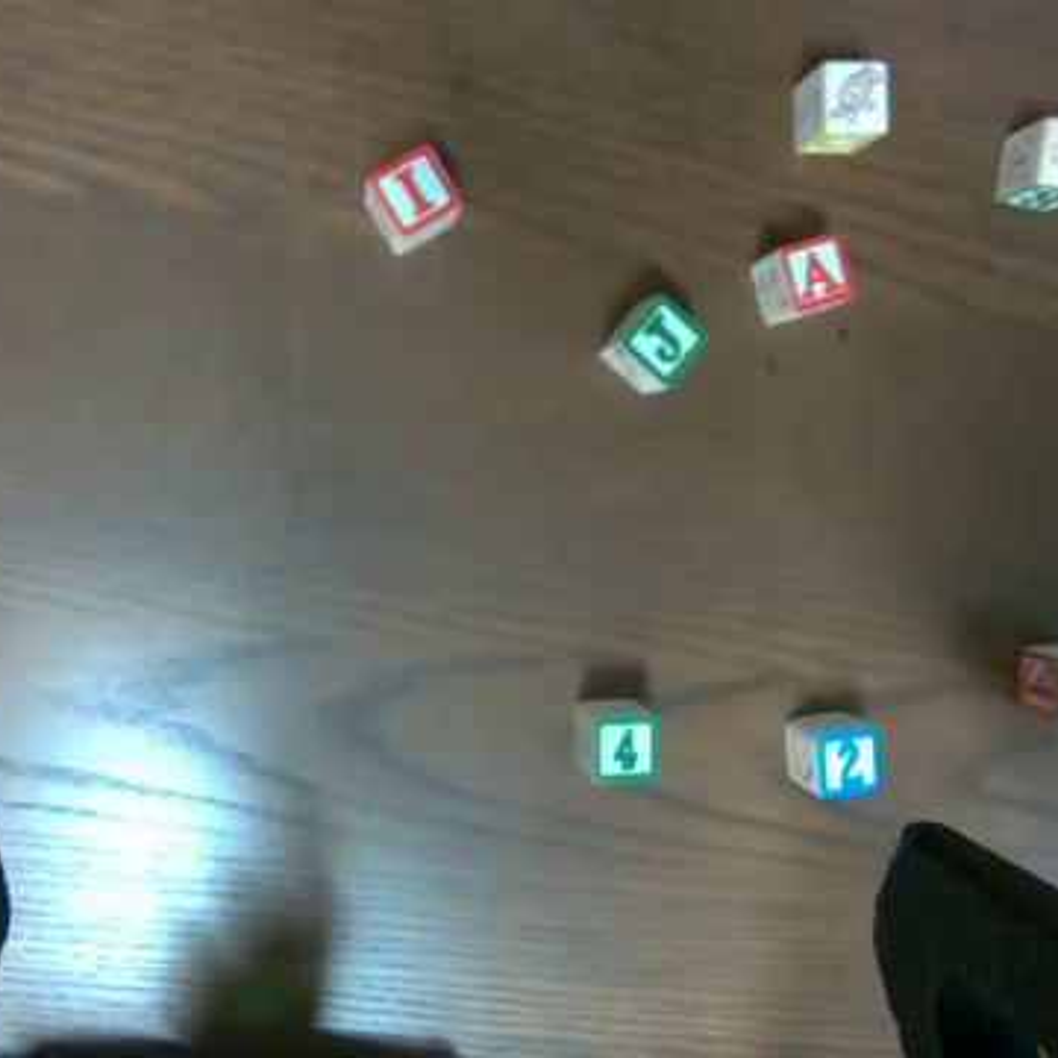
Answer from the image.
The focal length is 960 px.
The block near (1056, 148) appears at a camera distance of 424 millimetres.
The blue-faced cube near (833, 739) appears at a camera distance of 427 millimetres.
The green cube near (656, 342) appears at a camera distance of 408 millimetres.
The span of the blue-faced cube near (833, 739) from edge to edge is 39 millimetres.
